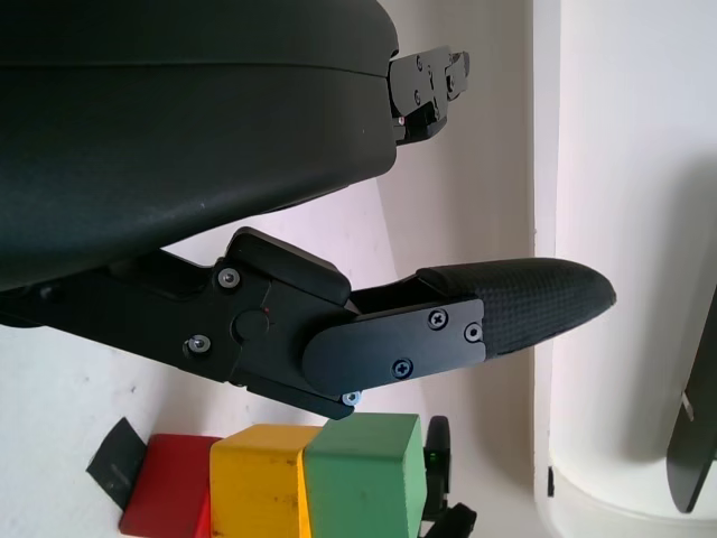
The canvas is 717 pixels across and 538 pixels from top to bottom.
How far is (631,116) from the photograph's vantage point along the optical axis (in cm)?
45.9

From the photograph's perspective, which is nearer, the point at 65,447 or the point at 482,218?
the point at 65,447

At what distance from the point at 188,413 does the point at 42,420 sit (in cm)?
9.7

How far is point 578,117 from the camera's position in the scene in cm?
47.0

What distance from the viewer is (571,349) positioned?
0.633m

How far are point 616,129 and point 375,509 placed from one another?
461 mm

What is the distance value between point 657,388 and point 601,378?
0.254ft

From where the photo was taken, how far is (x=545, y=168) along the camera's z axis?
45.8cm

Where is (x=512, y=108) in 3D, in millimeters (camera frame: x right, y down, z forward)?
(172, -174, 481)

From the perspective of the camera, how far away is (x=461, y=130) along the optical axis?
0.511m

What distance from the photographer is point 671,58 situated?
0.428 meters

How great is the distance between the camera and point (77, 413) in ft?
0.638

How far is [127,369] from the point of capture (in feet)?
0.735

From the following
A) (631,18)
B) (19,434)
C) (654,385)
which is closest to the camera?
(19,434)

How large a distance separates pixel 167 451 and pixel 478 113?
0.448 metres

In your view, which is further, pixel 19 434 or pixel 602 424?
pixel 602 424

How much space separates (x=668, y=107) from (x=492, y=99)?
17.6cm

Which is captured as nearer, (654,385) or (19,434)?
(19,434)

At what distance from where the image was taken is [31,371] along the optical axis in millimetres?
176

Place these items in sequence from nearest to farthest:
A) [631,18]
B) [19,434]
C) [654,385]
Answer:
[19,434]
[631,18]
[654,385]

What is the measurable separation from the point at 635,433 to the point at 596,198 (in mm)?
422

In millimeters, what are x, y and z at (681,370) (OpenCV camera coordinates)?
(456, 147, 610)

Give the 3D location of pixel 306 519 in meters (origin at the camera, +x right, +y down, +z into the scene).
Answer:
(-0.024, 0.120, 0.207)
